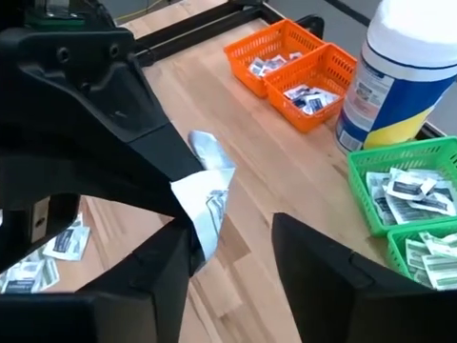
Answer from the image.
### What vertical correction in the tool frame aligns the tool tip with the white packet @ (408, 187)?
It's 10.1 cm down.

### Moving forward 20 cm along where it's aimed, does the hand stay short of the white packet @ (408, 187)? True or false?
true

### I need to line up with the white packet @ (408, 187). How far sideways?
24.8 cm to the right, more or less.

